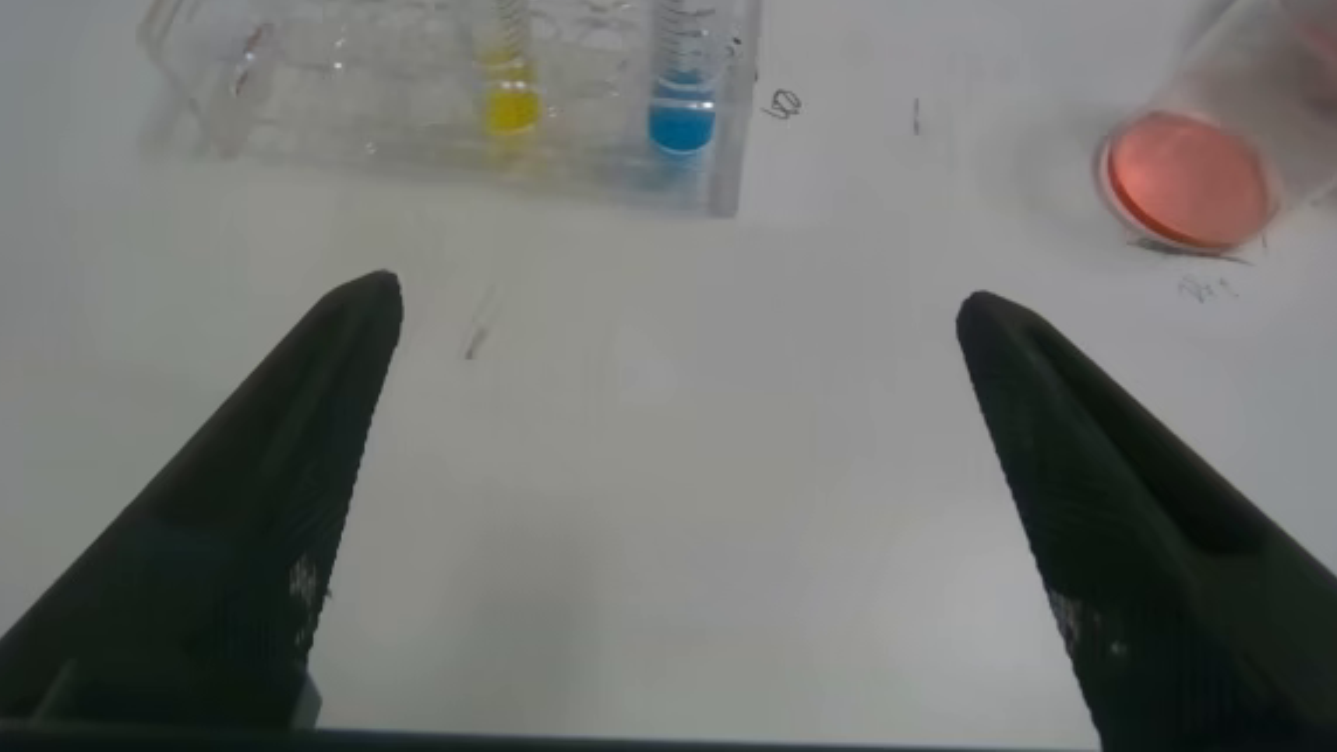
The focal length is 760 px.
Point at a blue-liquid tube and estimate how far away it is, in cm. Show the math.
Position in the image: (693, 17)
Edge pixels: (653, 33), (728, 33)
Size in the image = 728 - 653 = 75 px
Physical size ≈ 2.6 cm
Depth = focal length × physical size / size in the image = 760 × 2.6 / 75 = 26.3 cm
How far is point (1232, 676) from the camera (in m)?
0.062
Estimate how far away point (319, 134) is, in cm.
35.8
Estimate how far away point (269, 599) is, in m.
0.074
